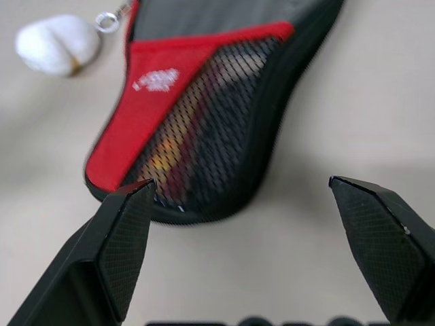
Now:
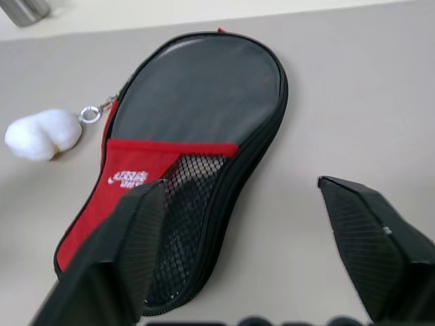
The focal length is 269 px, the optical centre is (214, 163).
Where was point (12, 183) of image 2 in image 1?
[36, 106]
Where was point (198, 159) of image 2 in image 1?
[240, 47]
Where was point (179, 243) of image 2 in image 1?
[222, 146]
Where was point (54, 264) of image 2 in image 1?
[84, 177]
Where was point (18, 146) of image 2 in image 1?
[30, 56]
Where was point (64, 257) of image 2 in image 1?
[93, 170]
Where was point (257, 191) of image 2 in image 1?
[318, 85]
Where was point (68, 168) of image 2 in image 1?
[90, 84]
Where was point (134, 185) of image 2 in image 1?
[164, 85]
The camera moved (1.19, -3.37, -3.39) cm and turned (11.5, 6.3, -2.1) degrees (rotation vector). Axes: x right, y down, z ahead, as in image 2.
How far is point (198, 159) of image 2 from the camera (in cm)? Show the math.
In image 1: (240, 47)
Lens distortion: small
Without the rotation = (240, 47) rotated by (-11.5, -6.3, 2.1) degrees = (213, 108)
Disparity in y = 108 - 159 = -51 px
Pixels from centre = 108 - 163 = -55 px
Depth = (focal length * move down - pixels from centre * move ahead) / disparity = (269 * (-3.37) - (-55) * (-3.39)) / (-51) = (-906.53 - 186.45) / (-51) = -1092.98 / (-51) = 21.4 cm
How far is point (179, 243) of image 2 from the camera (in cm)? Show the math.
In image 1: (222, 146)
Lens distortion: small
Without the rotation = (222, 146) rotated by (-11.5, -6.3, 2.1) degrees = (192, 200)
Disparity in y = 200 - 243 = -43 px
Pixels from centre = 200 - 163 = 37 px
Depth = (focal length * move down - pixels from centre * move ahead) / disparity = (269 * (-3.37) - 37 * (-3.39)) / (-43) = (-906.53 - (-125.43)) / (-43) = -781.1 / (-43) = 18.2 cm
